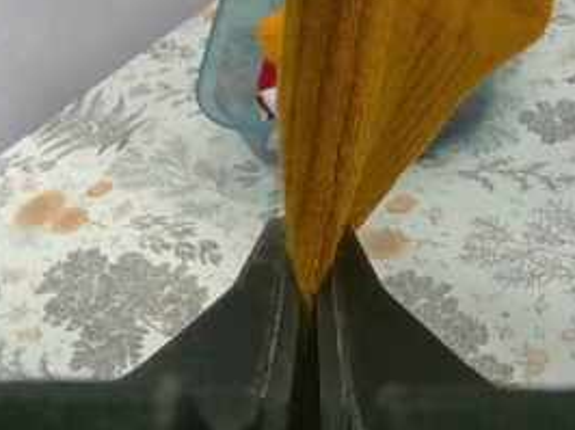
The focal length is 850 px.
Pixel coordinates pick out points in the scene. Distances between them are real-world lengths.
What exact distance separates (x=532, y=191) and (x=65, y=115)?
18.77 inches

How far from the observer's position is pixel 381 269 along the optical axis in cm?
58.0

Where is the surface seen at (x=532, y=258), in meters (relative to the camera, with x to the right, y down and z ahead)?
(0.158, 0.027, 0.547)

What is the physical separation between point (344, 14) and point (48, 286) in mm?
603

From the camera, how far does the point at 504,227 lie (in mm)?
574

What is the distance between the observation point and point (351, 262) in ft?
0.394

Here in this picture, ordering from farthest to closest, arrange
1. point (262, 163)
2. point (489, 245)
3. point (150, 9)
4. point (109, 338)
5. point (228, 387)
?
1. point (150, 9)
2. point (262, 163)
3. point (109, 338)
4. point (489, 245)
5. point (228, 387)

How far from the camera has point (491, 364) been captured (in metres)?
0.502

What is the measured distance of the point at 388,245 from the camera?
23.41 inches

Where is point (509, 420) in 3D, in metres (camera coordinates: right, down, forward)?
(0.009, 0.008, 0.034)

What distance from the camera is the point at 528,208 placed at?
578 mm

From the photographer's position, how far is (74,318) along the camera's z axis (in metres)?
0.634

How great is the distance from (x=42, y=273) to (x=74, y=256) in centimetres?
2.8

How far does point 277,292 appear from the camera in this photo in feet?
0.353

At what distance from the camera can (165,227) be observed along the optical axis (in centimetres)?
67.9

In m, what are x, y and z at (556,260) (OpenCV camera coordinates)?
(0.172, 0.029, 0.540)

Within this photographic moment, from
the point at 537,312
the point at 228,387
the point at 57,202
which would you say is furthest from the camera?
the point at 57,202

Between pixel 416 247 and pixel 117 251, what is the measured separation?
0.238 m

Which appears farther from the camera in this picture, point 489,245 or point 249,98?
point 249,98

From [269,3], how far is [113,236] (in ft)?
0.886

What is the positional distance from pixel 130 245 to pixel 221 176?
92 millimetres

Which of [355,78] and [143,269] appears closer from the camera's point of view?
[355,78]

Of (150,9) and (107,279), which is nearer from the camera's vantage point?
(107,279)
